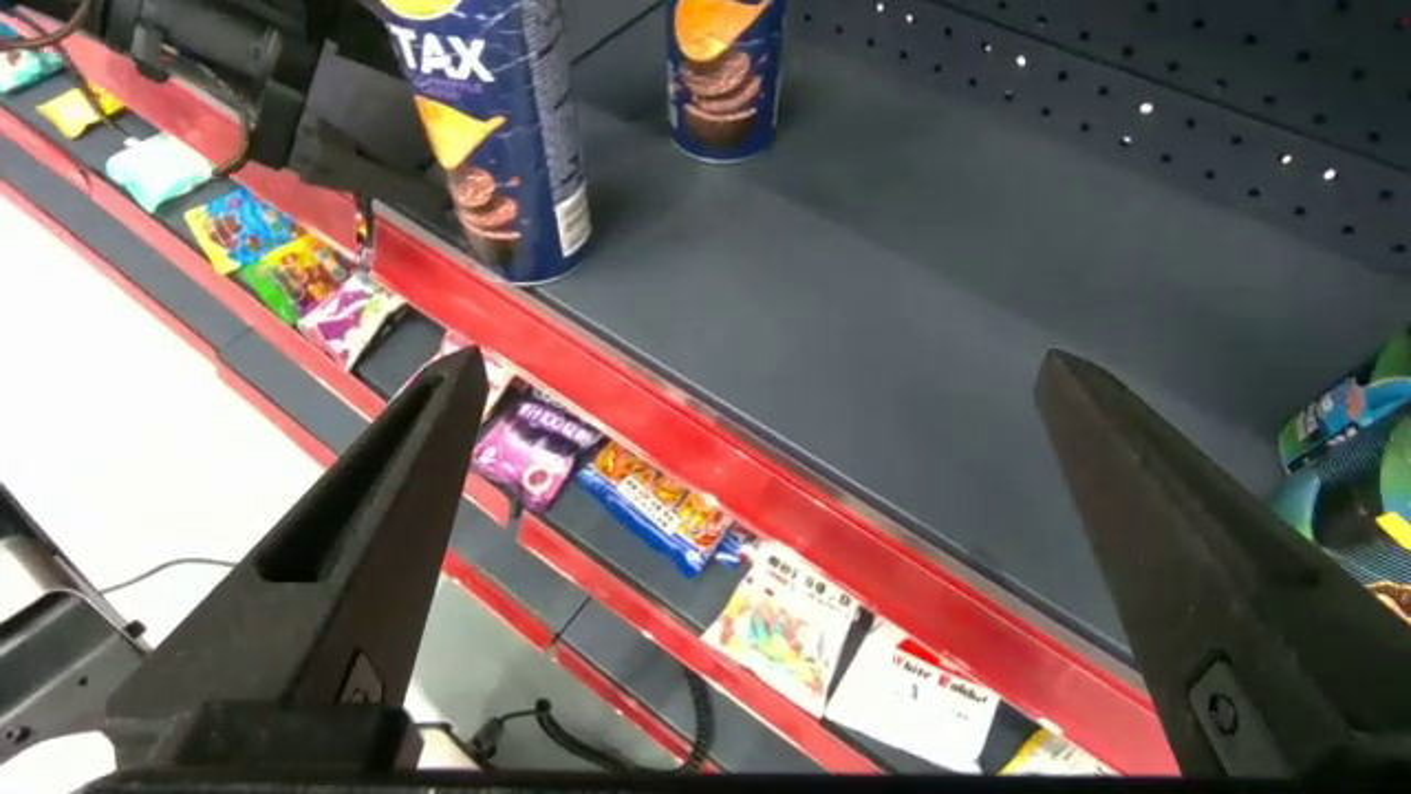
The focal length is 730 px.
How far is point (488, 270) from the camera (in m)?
0.372
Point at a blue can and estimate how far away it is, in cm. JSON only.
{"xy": [481, 47], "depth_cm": 25.8}
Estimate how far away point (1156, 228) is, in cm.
41.4
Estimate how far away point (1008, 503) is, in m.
0.310
